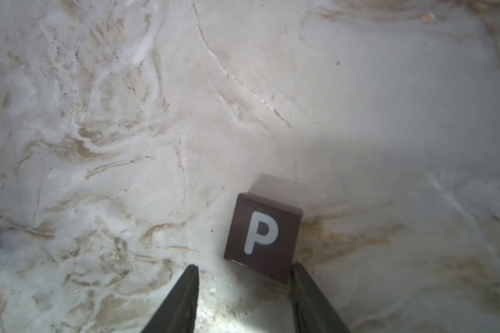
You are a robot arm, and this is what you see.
**My fingers vs the block at [266, 221]: how far apart, left to right, in m?**
0.009 m right

**What depth would a depth sensor at the camera report for the block at [266, 221]?
(A) 0.022 m
(B) 0.091 m
(C) 0.036 m
(D) 0.057 m**
(B) 0.091 m

**Am I supposed to move up or down in my camera frame to point at the block at [266, 221]?
(A) down
(B) up**
(B) up

